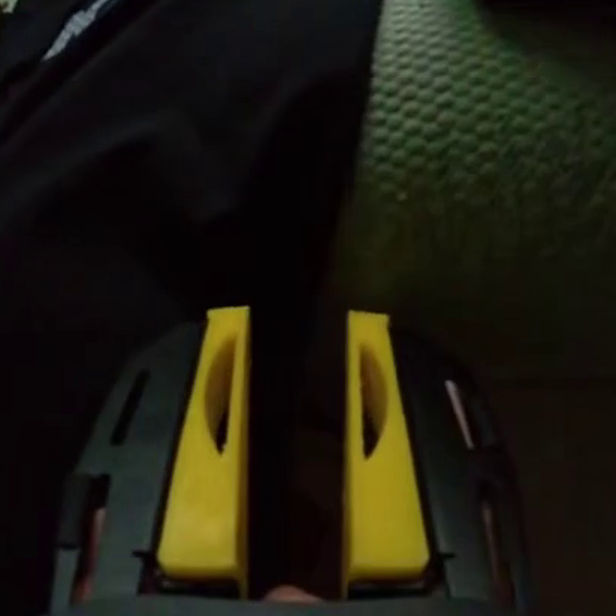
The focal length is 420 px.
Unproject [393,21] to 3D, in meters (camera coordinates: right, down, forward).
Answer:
(0.042, -0.142, 0.179)

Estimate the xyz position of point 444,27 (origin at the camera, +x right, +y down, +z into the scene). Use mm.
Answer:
(63, -130, 165)

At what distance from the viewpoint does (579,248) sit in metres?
0.145

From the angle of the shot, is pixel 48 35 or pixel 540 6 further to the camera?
pixel 48 35

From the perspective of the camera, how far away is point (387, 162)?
17.1 cm

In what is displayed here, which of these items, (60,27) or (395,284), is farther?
(60,27)

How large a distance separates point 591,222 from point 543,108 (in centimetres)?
4.9

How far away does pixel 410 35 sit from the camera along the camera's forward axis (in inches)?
6.78

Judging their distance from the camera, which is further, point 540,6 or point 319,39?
point 319,39

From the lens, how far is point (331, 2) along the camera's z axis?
200 millimetres

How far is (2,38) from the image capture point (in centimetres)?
43.7

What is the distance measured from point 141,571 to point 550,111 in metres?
0.194

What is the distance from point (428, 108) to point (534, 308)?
95mm

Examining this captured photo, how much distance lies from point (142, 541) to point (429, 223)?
0.503ft

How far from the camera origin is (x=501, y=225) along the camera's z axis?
156mm

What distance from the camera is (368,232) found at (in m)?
0.183

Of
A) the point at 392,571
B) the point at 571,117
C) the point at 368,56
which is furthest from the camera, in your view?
the point at 368,56

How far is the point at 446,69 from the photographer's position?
16.1cm

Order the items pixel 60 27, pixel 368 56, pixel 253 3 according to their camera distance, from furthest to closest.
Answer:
1. pixel 60 27
2. pixel 253 3
3. pixel 368 56

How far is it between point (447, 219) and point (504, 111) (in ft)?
0.168

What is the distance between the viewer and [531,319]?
162mm

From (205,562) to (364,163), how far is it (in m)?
0.163

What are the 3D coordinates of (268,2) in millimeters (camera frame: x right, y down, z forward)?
(-24, -187, 219)
